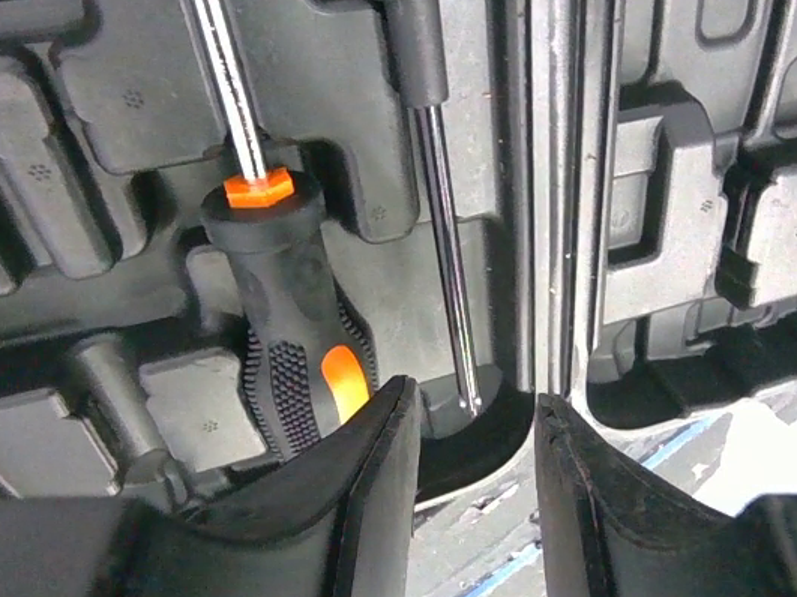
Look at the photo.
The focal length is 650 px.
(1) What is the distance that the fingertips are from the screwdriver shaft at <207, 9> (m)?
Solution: 0.093 metres
